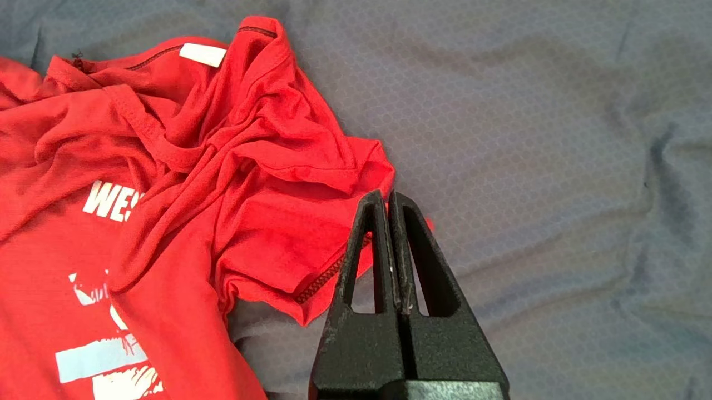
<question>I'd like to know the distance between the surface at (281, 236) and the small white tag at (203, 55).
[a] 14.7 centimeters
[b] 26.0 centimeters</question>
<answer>a</answer>
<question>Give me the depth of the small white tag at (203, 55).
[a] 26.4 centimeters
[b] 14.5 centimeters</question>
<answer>a</answer>
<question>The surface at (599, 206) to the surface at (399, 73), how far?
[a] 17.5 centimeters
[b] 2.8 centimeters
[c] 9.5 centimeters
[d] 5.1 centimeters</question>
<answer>a</answer>
